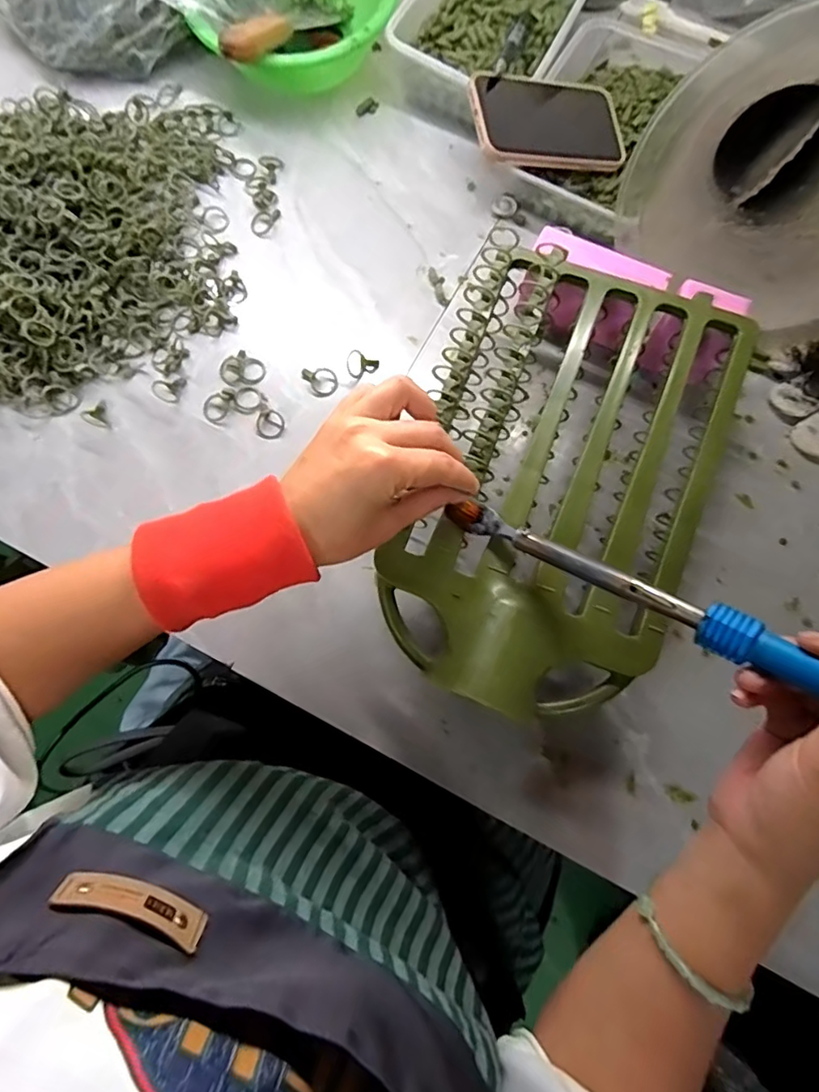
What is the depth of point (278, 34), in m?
0.529
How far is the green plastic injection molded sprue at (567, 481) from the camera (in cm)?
39.4
